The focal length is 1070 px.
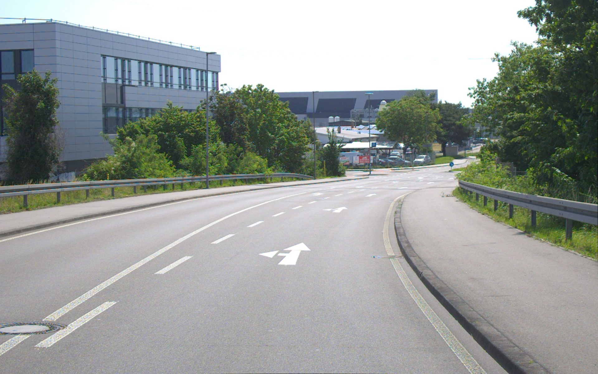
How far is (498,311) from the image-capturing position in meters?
10.4

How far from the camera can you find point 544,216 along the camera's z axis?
22543 millimetres

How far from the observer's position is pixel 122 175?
52.2m

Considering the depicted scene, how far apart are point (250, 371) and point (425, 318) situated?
3283 millimetres

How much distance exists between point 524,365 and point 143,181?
41745mm

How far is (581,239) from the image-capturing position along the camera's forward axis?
18.3 meters

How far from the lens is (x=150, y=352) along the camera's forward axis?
871 centimetres

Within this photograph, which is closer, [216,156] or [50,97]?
[50,97]

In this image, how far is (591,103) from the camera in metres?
27.3

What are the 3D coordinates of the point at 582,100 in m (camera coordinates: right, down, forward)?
(8.30, -2.38, 30.99)

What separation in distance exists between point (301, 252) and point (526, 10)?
10.7 meters

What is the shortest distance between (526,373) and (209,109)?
64.9 m

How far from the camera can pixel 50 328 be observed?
9900 millimetres

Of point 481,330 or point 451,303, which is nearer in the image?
point 481,330

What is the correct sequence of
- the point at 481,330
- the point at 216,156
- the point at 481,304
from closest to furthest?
the point at 481,330 → the point at 481,304 → the point at 216,156

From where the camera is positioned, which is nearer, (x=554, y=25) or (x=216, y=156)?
(x=554, y=25)

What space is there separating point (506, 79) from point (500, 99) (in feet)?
19.0

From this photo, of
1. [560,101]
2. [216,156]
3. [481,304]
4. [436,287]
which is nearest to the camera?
[481,304]

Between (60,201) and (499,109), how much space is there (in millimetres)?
35280

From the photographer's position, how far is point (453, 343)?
923cm

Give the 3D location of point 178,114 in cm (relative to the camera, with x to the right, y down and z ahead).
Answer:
(-772, -447, 6975)

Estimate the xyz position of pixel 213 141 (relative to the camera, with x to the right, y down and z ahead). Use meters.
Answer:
(-5.60, -2.76, 71.21)

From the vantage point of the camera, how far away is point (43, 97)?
4352 cm
